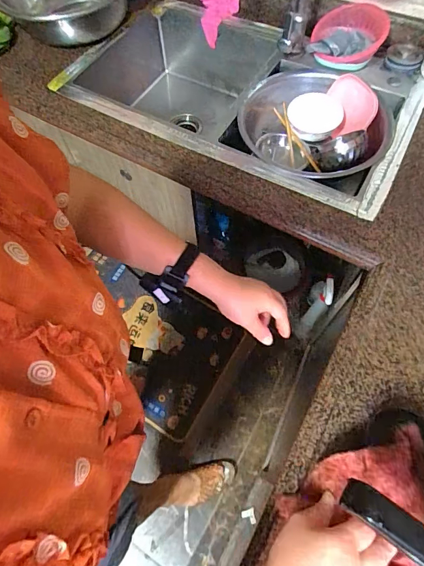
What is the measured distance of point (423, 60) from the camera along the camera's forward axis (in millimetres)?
849

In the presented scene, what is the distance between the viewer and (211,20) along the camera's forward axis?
978 mm

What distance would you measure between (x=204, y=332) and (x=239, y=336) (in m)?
0.13

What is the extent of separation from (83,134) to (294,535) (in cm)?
84.5

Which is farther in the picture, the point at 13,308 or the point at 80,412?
the point at 80,412

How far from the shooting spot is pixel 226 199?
0.76m

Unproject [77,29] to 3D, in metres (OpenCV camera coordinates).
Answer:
(-0.344, -0.650, 0.871)

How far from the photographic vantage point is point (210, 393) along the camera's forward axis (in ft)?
4.52

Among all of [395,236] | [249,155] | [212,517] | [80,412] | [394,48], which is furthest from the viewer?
[212,517]

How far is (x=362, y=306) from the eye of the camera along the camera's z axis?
0.65 metres

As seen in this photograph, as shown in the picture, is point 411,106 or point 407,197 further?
point 411,106

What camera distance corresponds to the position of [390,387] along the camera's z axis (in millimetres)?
607

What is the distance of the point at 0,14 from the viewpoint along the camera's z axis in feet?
3.08

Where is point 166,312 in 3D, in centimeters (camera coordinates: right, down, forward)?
(-17.8, 9.7, 146.6)

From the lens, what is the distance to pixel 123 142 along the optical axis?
0.81 meters

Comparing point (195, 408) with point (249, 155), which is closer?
point (249, 155)

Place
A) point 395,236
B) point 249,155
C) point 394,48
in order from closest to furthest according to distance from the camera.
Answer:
point 395,236 < point 249,155 < point 394,48

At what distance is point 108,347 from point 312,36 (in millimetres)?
984

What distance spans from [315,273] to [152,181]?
26.61 inches

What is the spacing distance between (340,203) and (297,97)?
0.36 meters

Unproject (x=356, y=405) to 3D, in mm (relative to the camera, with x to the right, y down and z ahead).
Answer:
(211, 173, 598)

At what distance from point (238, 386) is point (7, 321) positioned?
1.21 metres

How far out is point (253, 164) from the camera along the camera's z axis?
792 millimetres
